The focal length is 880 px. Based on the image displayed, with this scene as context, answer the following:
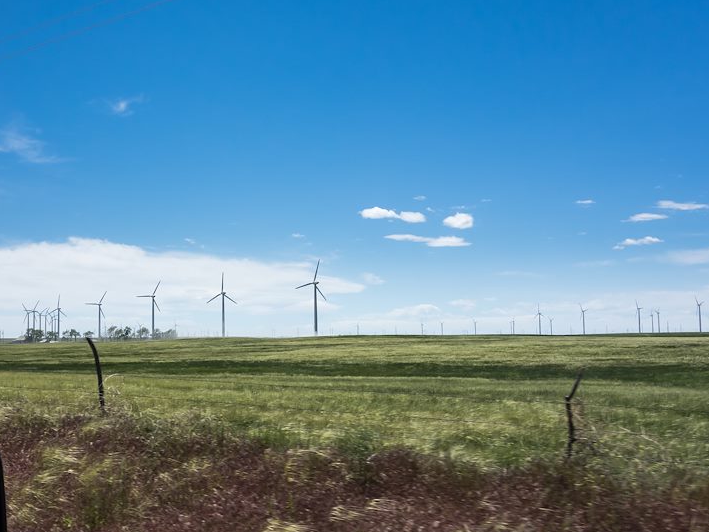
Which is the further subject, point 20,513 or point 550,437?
point 550,437

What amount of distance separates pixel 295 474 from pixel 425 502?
65.0 inches

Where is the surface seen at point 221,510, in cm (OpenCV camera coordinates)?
(-145, 266, 948)

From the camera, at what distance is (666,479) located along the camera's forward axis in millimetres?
8927

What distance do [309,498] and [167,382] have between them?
28.5 m

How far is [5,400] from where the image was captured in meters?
16.6

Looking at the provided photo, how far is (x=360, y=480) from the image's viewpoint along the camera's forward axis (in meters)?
9.99

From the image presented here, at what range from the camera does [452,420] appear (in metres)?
15.5

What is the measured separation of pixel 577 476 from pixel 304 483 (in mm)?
2925

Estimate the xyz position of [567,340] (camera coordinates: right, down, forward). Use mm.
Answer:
(18999, 6731, 81823)

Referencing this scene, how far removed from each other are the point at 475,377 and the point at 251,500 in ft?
110

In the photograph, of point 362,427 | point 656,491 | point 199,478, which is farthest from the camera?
point 362,427

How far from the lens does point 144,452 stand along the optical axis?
11459 millimetres

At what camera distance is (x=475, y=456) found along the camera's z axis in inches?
410

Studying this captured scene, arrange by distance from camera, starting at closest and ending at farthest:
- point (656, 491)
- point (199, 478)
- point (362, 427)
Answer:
1. point (656, 491)
2. point (199, 478)
3. point (362, 427)

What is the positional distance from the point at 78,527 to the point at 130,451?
205 cm

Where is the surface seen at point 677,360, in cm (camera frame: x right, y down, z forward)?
(1703, 504, 4892)

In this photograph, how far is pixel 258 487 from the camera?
1004cm

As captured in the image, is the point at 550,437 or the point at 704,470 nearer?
the point at 704,470

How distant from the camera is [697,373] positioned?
42325 mm

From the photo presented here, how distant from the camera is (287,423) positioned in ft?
45.1

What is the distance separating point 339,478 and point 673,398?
1930 centimetres

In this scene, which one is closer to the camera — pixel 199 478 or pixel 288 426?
pixel 199 478
